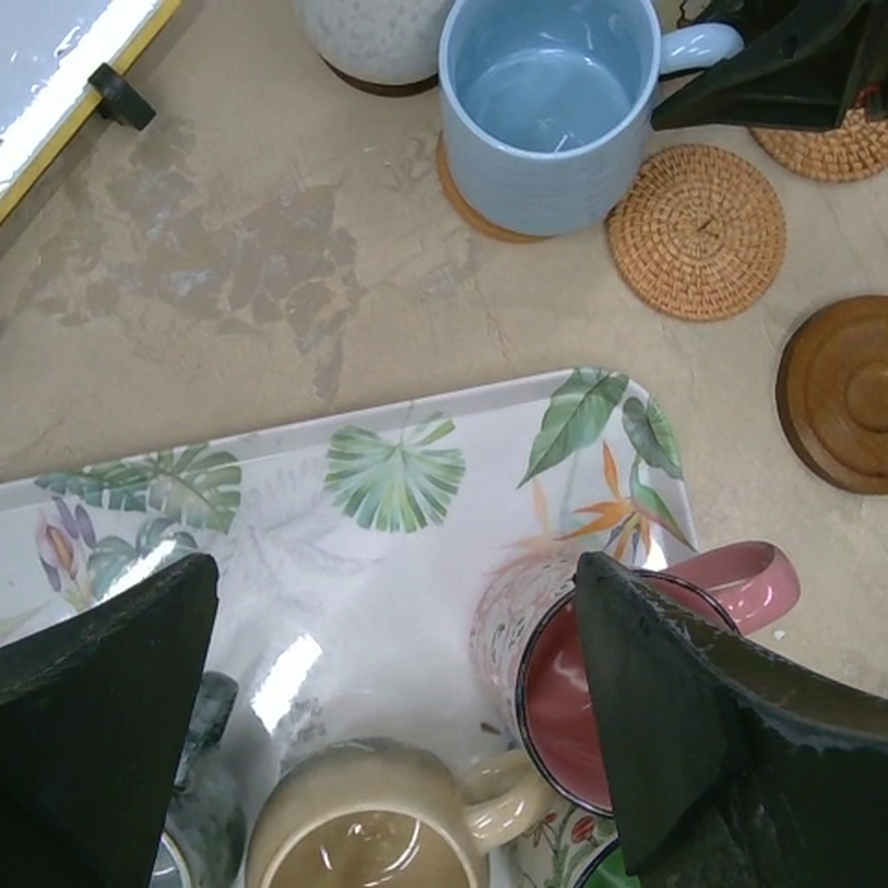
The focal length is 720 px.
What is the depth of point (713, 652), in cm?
9.2
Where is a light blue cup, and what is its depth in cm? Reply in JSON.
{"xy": [546, 78], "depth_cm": 36.1}
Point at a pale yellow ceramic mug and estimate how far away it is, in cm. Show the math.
Position in the image: (320, 833)
Endpoints: (261, 813), (544, 813)
Apparent size = 544 − 261 = 283 px
Real size ≈ 11.4 cm
Distance from the camera = focal length × real size / apparent size = 720 × 11.4 / 283 = 29.0 cm
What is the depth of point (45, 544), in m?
0.35
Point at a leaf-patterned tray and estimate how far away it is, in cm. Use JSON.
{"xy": [357, 531], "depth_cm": 36.5}
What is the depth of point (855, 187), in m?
0.41
